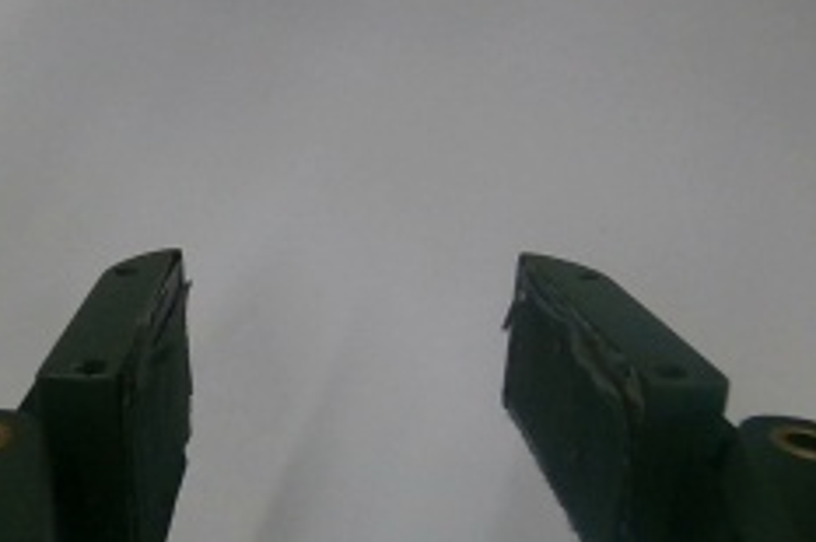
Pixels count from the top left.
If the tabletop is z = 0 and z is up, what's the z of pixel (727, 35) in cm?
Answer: It's 0.0 centimeters up.
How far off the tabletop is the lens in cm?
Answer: It's 16.6 centimeters up.
